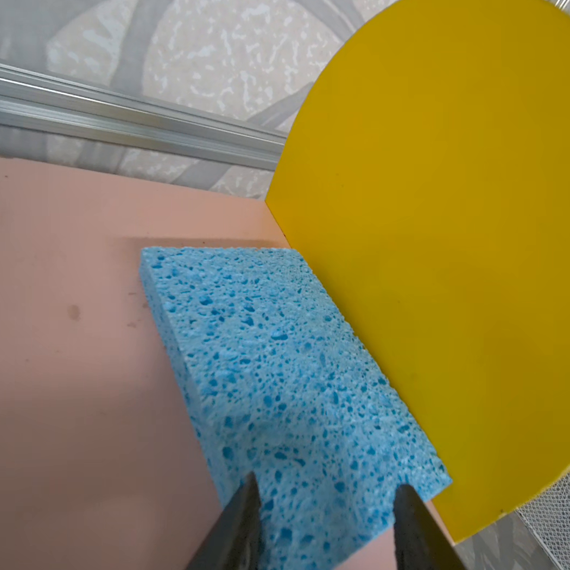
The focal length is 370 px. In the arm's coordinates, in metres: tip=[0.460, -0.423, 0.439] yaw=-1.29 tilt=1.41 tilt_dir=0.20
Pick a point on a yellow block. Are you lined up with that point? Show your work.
Yellow block: at (466, 200)
Where the gripper would land, going straight down: (306, 525)
Offset right in the image ≈ 0.024 m
Offset up in the image ≈ 0.074 m
Image right, in the arm's axes = (cos(yaw), sin(yaw)) = (cos(-1.29), sin(-1.29)) = (0.277, -0.961)
Image up, in the arm's axes = (-sin(yaw), cos(yaw)) = (0.961, 0.277)
Move = offset right × image right + offset up × image up = 0.024 × (0.277, -0.961) + 0.074 × (0.961, 0.277) = (0.078, -0.003) m
Target = tip + move = (0.460, -0.423) + (0.078, -0.003) = (0.538, -0.426) m
Length of the move = √(0.078² + (-0.003)²) = 0.078 m
Lined up (within 0.02 m)? 0.078 ≥ 0.02, so no
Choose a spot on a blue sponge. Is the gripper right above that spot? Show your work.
Blue sponge: at (300, 415)
Where the gripper would land, going straight down: (306, 525)
Offset right in the image ≈ -0.005 m
Offset up in the image ≈ 0.031 m
Image right, in the arm's axes = (cos(yaw), sin(yaw)) = (cos(-1.29), sin(-1.29)) = (0.277, -0.961)
Image up, in the arm's axes = (-sin(yaw), cos(yaw)) = (0.961, 0.277)
Move = offset right × image right + offset up × image up = -0.005 × (0.277, -0.961) + 0.031 × (0.961, 0.277) = (0.028, 0.013) m
Target = tip + move = (0.460, -0.423) + (0.028, 0.013) = (0.488, -0.410) m
Length of the move = √(0.028² + 0.013²) = 0.031 m
Lined up (within 0.02 m)? 0.031 ≥ 0.02, so no
